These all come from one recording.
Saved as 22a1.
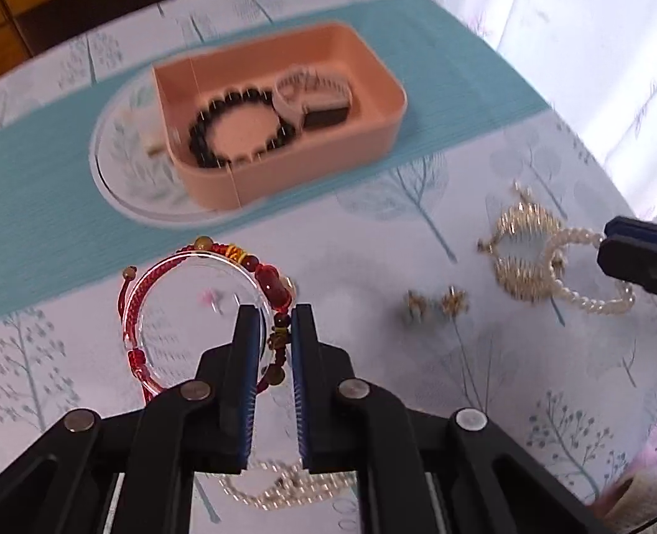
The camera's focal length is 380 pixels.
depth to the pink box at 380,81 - 28.5 cm
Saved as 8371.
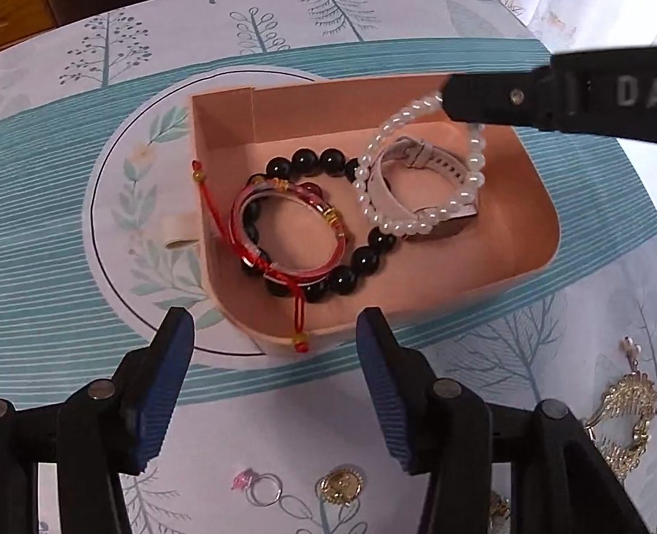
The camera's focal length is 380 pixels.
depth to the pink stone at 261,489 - 16.1 cm
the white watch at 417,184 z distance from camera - 22.5 cm
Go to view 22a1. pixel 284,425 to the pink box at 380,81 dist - 26.5 cm
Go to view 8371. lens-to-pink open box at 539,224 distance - 19.0 cm
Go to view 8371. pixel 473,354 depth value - 19.6 cm
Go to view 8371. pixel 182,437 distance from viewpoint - 16.5 cm
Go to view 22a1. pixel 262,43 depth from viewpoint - 28.2 cm
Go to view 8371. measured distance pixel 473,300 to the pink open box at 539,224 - 6.3 cm
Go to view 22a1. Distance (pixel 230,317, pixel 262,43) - 22.7 cm
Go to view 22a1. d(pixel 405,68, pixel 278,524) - 39.4 cm
